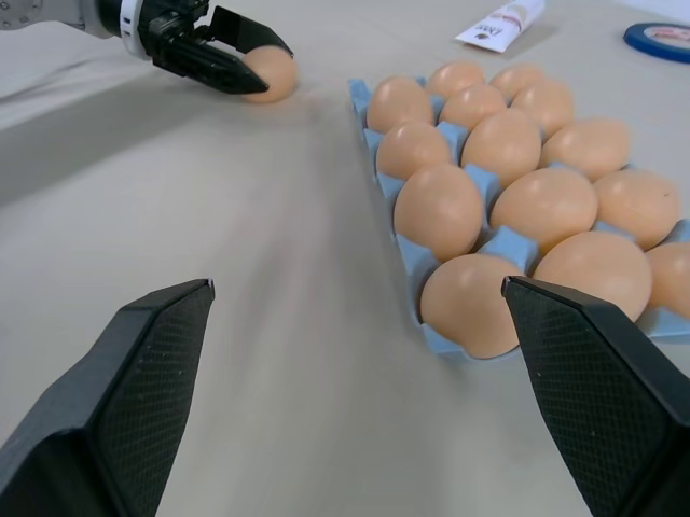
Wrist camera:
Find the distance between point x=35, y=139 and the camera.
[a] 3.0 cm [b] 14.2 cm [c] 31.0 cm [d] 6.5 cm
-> c
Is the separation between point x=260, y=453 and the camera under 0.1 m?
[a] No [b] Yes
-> a
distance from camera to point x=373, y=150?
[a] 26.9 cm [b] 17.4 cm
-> a
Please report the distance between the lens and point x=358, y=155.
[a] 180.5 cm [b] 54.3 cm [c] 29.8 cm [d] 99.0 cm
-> c
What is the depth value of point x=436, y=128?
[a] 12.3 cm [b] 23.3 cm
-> b
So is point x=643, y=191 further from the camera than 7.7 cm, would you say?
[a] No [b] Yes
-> b
